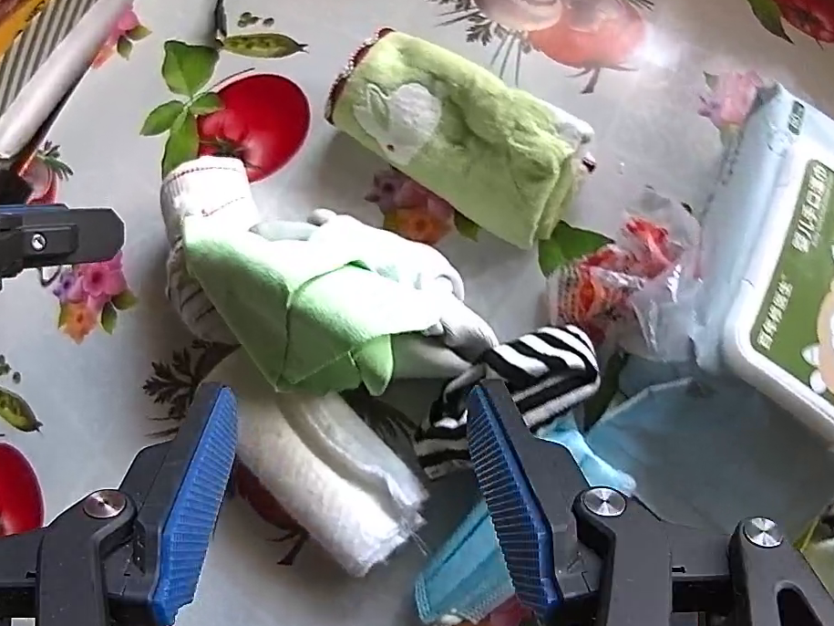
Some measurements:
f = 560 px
(1) Hey, how wide's the light green cloth near <501, 153>, in cm? Tell me briefly.
Solution: About 5.6 centimeters, judging by the image.
(2) Which has more distance from the camera: the blue face mask near <466, 578> or the light green cloth near <501, 153>? Answer in a sentence.
Solution: The light green cloth is deeper.
